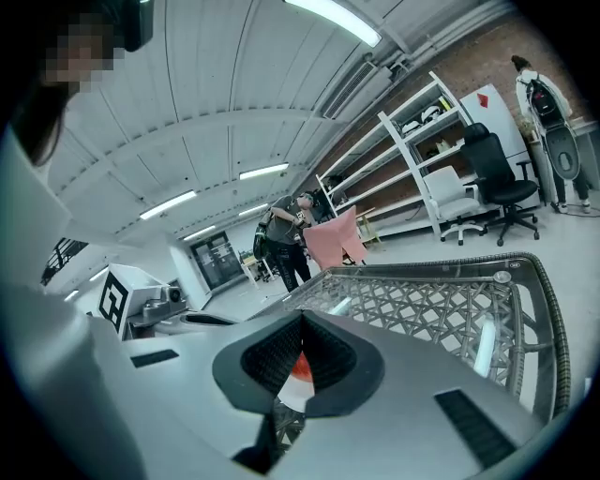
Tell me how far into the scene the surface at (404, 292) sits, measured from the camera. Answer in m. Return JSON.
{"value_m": 0.244}

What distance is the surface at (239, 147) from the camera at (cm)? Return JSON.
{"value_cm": 238.7}

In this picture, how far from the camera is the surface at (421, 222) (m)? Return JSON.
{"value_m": 1.976}

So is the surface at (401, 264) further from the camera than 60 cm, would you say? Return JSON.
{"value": false}

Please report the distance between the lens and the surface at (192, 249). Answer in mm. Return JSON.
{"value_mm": 4682}

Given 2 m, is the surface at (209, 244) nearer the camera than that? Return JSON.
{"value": false}

